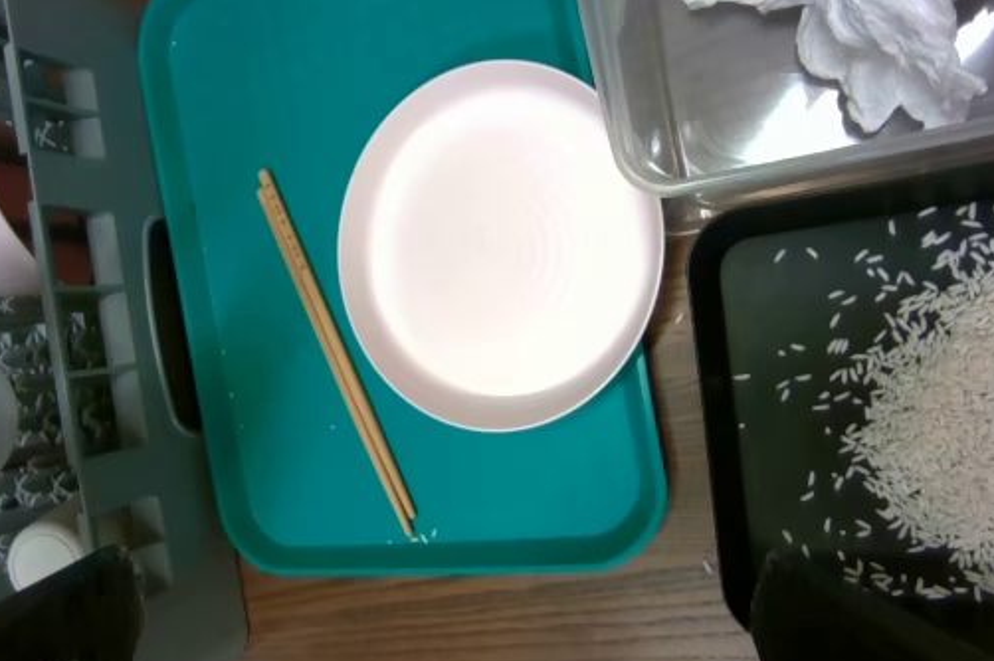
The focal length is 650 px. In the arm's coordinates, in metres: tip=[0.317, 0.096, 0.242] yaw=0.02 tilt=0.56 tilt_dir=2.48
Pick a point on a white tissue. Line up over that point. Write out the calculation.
White tissue: at (874, 36)
Where the gripper would land: (666, 380)
Gap right in the image: about 0.073 m
Gap up in the image: about 0.135 m
Image right, in the arm's axes = (cos(yaw), sin(yaw)) = (cos(0.02), sin(0.02)) = (1.000, 0.020)
Image up, in the arm's axes = (-sin(yaw), cos(yaw)) = (-0.020, 1.000)
Move = gap right * image right + gap up * image up = 0.073 * (1.000, 0.020) + 0.135 * (-0.020, 1.000) = (0.070, 0.136) m
Goal = tip + move = (0.317, 0.096) + (0.070, 0.136) = (0.387, 0.232) m
Distance to move = sqrt(0.070^2 + 0.136^2) = 0.153 m
Lined up to begin with (within 0.02 m)? 0.153 >= 0.02, so no
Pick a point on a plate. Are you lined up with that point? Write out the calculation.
Plate: at (503, 234)
Where the gripper would land: (666, 380)
Gap right in the image: about -0.087 m
Gap up in the image: about 0.074 m
Image right, in the arm's axes = (cos(yaw), sin(yaw)) = (cos(0.02), sin(0.02)) = (1.000, 0.020)
Image up, in the arm's axes = (-sin(yaw), cos(yaw)) = (-0.020, 1.000)
Move = gap right * image right + gap up * image up = -0.087 * (1.000, 0.020) + 0.074 * (-0.020, 1.000) = (-0.088, 0.072) m
Goal = tip + move = (0.317, 0.096) + (-0.088, 0.072) = (0.229, 0.168) m
Distance to move = sqrt((-0.088)^2 + 0.072^2) = 0.114 m
Lined up (within 0.02 m)? 0.114 >= 0.02, so no
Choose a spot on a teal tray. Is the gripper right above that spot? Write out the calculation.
Teal tray: at (280, 72)
Where the gripper would land: (666, 380)
Gap right in the image: about -0.242 m
Gap up in the image: about 0.182 m
Image right, in the arm's axes = (cos(yaw), sin(yaw)) = (cos(0.02), sin(0.02)) = (1.000, 0.020)
Image up, in the arm's axes = (-sin(yaw), cos(yaw)) = (-0.020, 1.000)
Move = gap right * image right + gap up * image up = -0.242 * (1.000, 0.020) + 0.182 * (-0.020, 1.000) = (-0.246, 0.177) m
Goal = tip + move = (0.317, 0.096) + (-0.246, 0.177) = (0.071, 0.273) m
Distance to move = sqrt((-0.246)^2 + 0.177^2) = 0.303 m
Lined up (within 0.02 m)? 0.303 >= 0.02, so no
